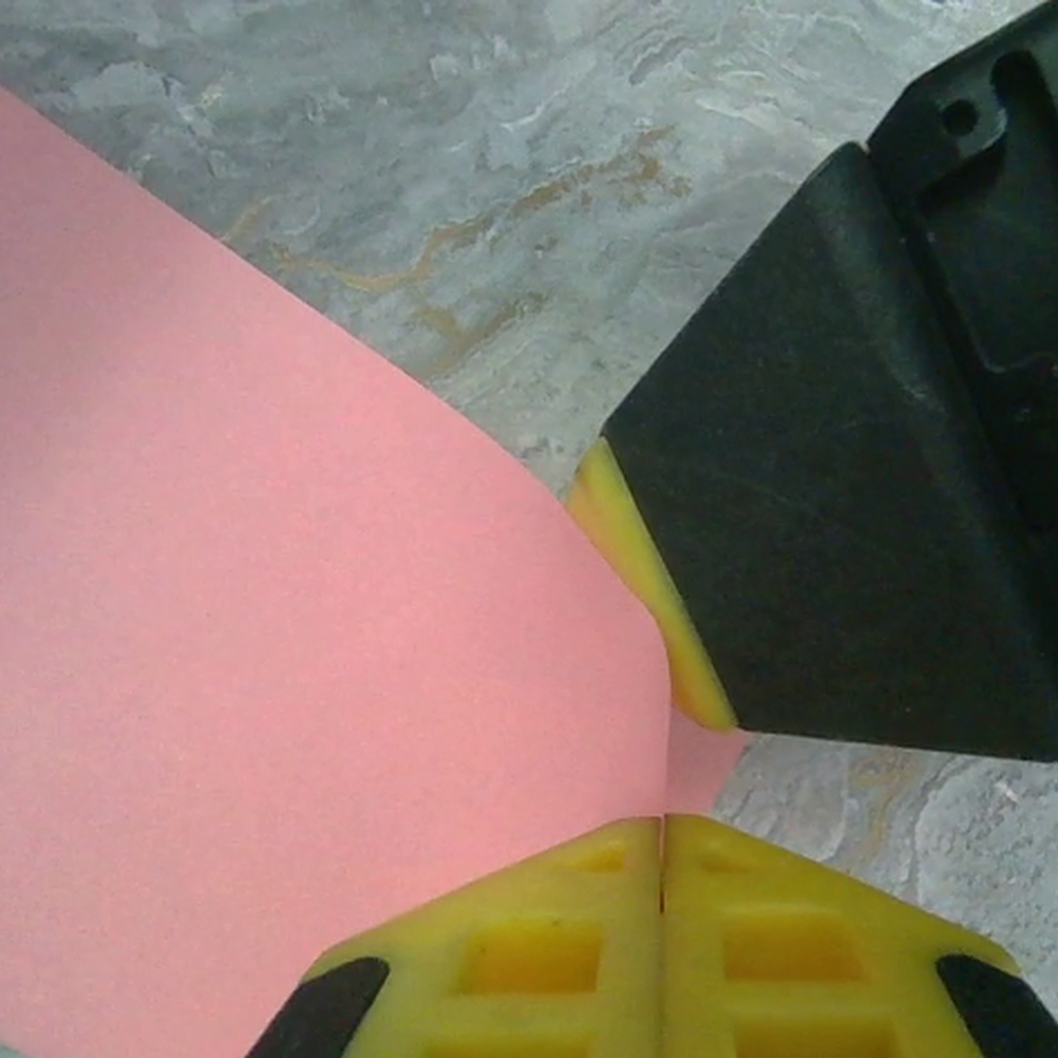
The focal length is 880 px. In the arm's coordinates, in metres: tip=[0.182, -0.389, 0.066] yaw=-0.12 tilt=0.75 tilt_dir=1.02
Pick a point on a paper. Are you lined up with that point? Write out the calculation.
Paper: at (278, 660)
Going straight down, the gripper lands at: (554, 828)
Error right in the picture ≈ -0.041 m
Error up in the picture ≈ 0.024 m
Picture right, in the arm's axes = (cos(yaw), sin(yaw)) = (cos(-0.12), sin(-0.12)) = (0.993, -0.120)
Picture up, in the arm's axes = (-sin(yaw), cos(yaw)) = (0.120, 0.993)
Move = error right × picture right + error up × picture up = -0.041 × (0.993, -0.120) + 0.024 × (0.120, 0.993) = (-0.038, 0.029) m
Goal = tip + move = (0.182, -0.389) + (-0.038, 0.029) = (0.144, -0.360) m
Distance to move = √((-0.038)² + 0.029²) = 0.048 m
Lined up (within 0.02 m)? 0.048 ≥ 0.02, so no
